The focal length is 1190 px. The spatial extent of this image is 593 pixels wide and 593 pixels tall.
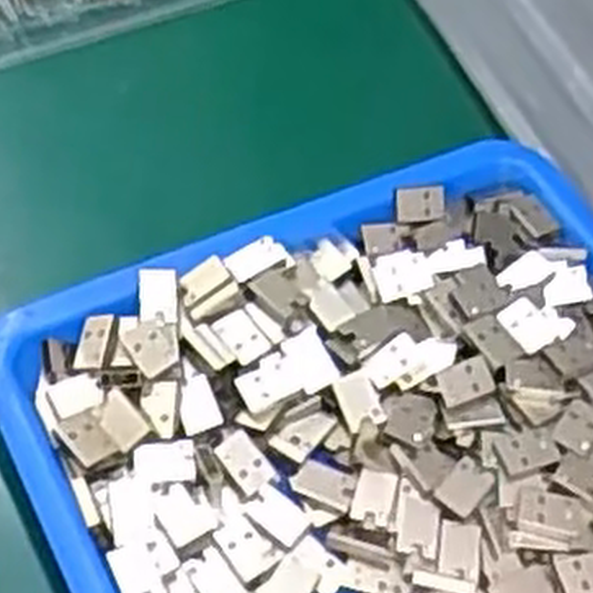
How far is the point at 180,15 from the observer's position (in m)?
0.500

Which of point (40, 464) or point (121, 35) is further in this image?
point (121, 35)

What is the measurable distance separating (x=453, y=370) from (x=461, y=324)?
0.056ft

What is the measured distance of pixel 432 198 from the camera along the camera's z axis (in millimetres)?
422

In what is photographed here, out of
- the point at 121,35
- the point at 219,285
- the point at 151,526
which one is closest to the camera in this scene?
the point at 151,526

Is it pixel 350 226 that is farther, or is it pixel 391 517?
pixel 350 226

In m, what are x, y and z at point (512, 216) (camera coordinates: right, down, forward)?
(0.076, -0.029, 0.425)

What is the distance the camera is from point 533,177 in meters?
0.434

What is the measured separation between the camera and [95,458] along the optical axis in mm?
355

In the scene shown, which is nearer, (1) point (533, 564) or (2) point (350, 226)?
(1) point (533, 564)

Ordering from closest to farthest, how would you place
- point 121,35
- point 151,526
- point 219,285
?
point 151,526
point 219,285
point 121,35

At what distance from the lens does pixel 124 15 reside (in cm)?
49.4

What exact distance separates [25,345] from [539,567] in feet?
0.551

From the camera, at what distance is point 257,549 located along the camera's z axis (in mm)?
357

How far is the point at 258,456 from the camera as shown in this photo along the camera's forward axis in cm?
36.8

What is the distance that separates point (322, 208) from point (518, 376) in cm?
8.9

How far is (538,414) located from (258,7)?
0.754 ft

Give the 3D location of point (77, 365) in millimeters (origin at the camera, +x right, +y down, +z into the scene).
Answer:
(-69, 21, 375)

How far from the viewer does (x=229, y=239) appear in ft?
1.316

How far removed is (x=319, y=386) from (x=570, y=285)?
94mm

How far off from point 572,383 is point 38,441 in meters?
0.164

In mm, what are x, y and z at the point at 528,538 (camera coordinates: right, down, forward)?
(67, 70, 355)

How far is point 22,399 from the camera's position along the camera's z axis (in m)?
0.365
